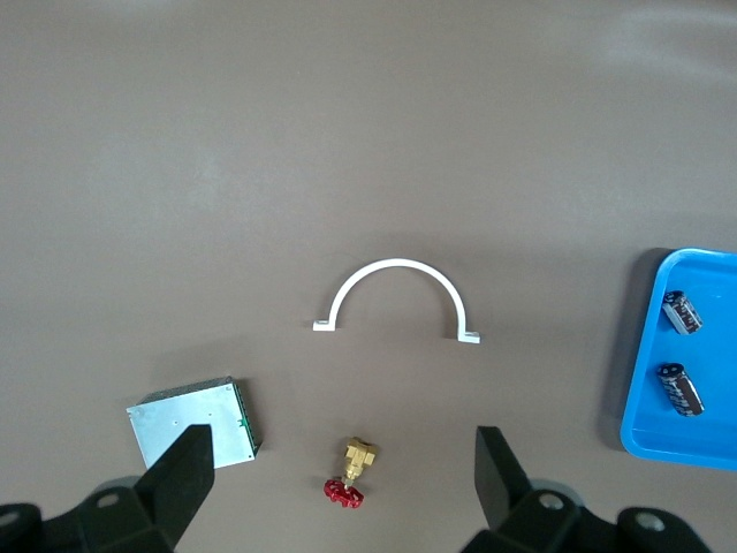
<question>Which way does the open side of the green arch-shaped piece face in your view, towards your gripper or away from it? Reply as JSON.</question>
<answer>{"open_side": "towards the gripper", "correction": "the arch-shaped piece is white, not green"}</answer>
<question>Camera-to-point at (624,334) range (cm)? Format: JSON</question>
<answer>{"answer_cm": 55.7}</answer>
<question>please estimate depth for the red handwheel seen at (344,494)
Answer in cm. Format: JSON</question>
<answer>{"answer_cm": 54.2}</answer>
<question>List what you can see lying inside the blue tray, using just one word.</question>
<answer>Cylinders</answer>
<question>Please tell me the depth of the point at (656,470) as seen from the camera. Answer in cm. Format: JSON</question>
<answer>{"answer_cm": 58.1}</answer>
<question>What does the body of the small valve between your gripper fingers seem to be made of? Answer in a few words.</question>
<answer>Brass or brass-coloured metal</answer>
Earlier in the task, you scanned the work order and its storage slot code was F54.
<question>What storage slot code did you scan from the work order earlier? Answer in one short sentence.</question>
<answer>The storage slot code was F54.</answer>
